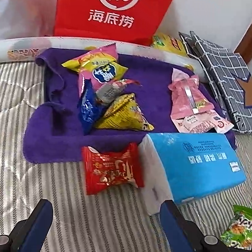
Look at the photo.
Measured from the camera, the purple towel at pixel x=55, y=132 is 0.204 metres away.
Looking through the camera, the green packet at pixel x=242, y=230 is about 0.179 metres away.
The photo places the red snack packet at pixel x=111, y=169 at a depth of 0.205 metres.
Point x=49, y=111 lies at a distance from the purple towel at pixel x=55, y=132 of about 0.027 metres.
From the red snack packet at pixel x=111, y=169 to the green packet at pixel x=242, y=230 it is 0.190 metres.
